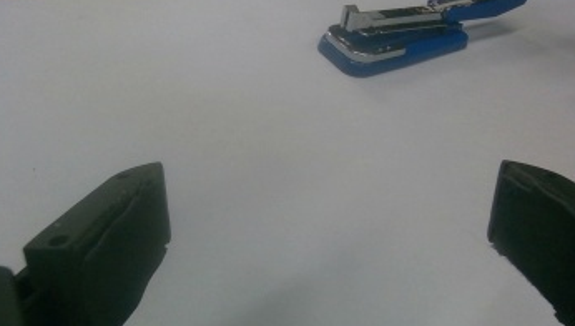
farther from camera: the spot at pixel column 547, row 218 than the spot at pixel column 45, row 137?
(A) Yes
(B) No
B
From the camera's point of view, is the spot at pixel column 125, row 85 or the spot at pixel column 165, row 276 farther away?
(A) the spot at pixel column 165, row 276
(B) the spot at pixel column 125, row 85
B
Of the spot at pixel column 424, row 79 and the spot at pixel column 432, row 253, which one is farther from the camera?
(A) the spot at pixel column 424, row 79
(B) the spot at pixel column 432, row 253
A
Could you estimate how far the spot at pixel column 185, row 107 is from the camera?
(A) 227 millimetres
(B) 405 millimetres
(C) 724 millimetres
A
